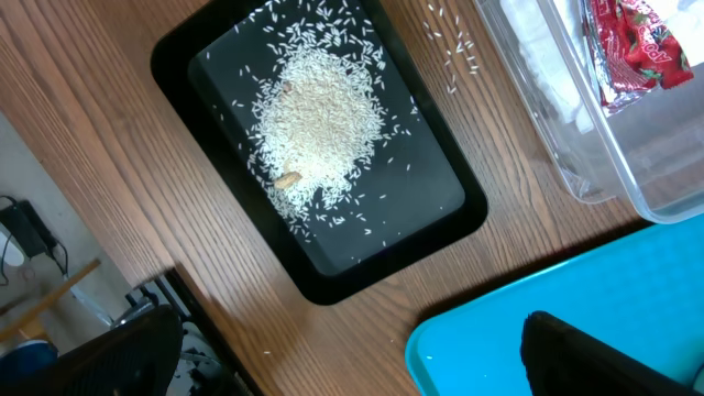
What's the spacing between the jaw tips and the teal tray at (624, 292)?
roughly 14.8 in

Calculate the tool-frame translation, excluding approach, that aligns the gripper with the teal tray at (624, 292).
10.6 in to the right and 6.5 in down

